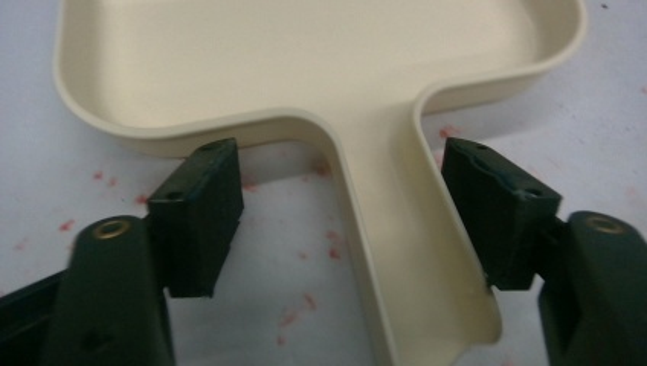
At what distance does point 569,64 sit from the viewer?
0.420ft

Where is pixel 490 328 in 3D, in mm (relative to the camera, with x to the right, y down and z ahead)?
(43, 37, 84)

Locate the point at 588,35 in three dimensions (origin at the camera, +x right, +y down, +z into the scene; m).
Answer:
(0.109, -0.060, 0.134)

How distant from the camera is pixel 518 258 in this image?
0.073 metres

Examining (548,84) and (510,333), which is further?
(548,84)

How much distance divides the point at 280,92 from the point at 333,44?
0.093 ft

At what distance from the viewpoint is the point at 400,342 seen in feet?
0.280

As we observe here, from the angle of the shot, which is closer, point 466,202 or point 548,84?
point 466,202

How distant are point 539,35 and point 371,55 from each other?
0.198 ft

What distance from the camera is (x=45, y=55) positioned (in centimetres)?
12.0

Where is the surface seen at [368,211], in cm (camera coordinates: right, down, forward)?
(1.4, 0.9, 9.8)

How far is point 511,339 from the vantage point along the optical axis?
87 millimetres

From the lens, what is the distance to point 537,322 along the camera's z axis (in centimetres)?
9.2

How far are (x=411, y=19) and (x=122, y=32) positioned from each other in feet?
0.343

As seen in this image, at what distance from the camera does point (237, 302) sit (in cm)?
9.2

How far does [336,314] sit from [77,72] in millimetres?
105

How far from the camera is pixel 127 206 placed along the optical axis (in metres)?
0.100

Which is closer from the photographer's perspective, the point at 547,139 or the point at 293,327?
the point at 293,327

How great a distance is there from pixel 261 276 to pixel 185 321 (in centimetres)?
2.3

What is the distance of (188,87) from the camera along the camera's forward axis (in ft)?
0.359

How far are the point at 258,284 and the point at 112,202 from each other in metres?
0.052
